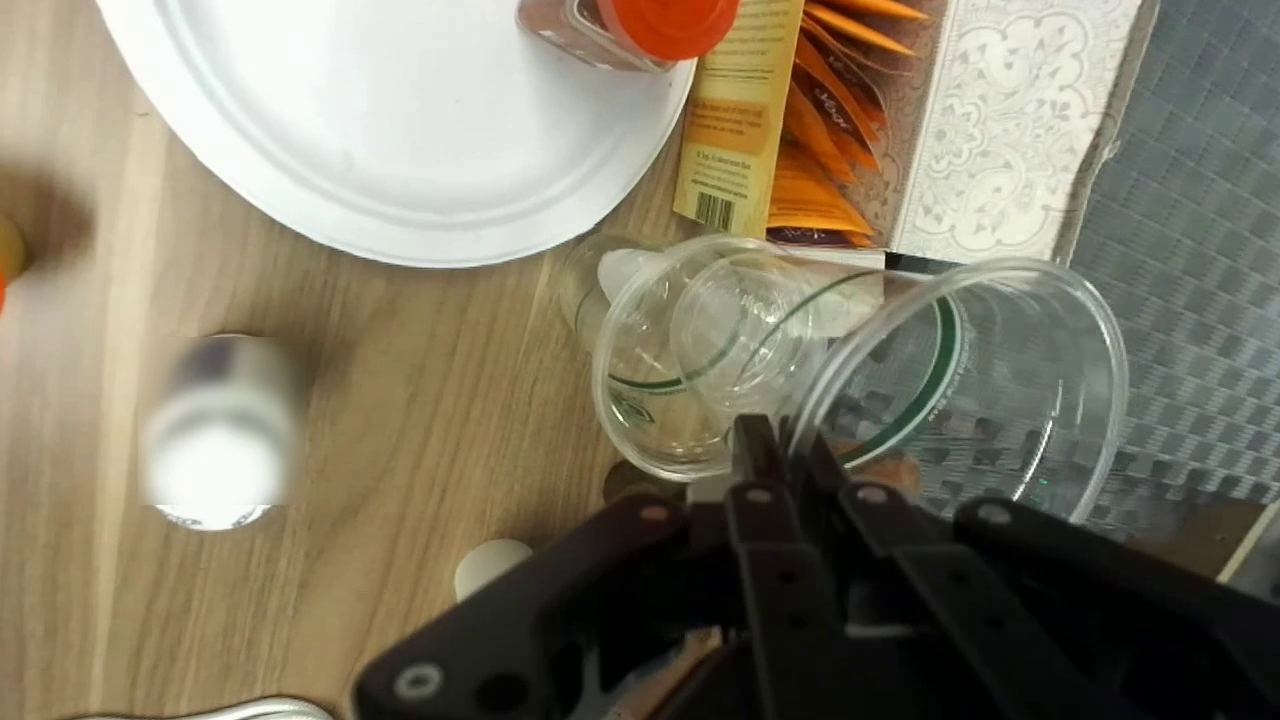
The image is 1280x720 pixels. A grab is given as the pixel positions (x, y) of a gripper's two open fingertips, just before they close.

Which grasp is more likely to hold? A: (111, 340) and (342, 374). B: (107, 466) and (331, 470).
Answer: B

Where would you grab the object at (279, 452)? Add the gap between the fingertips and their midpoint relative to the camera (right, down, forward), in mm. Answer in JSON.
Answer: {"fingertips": [[115, 419], [325, 441]], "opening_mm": 66, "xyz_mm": [-149, 24, 263]}

